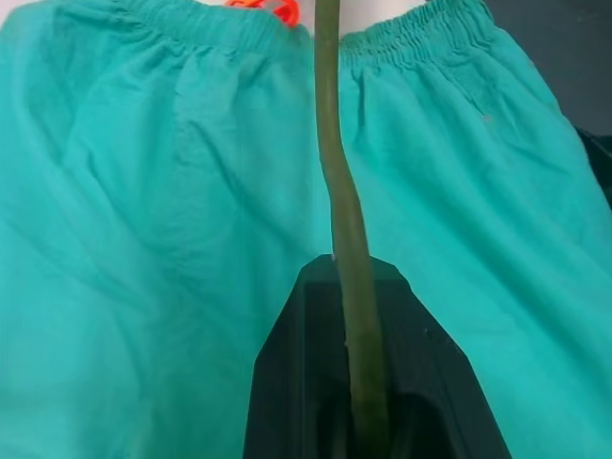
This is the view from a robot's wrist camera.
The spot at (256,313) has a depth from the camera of 0.173 meters.
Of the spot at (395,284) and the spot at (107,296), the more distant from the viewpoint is the spot at (107,296).
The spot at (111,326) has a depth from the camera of 0.167 meters.
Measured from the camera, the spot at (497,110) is 0.212 meters away.
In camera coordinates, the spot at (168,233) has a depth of 0.185 meters.
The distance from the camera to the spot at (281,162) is 0.190 meters.
